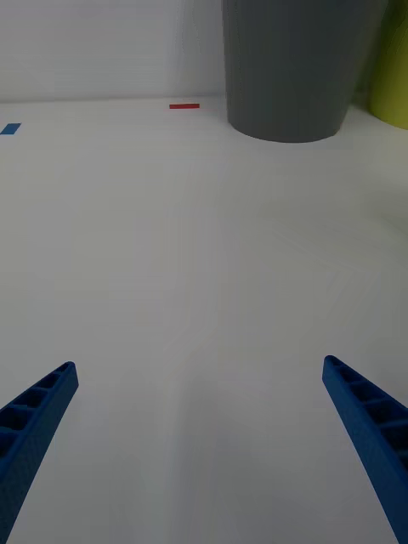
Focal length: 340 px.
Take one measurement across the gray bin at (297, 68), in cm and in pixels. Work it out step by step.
Actual span ~ 15.7 cm
Edges: (225, 71), (362, 71)
Span in the image = 362 - 225 = 137 px
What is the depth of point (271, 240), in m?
0.281
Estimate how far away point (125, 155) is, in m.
0.390
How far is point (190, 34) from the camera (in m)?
0.469
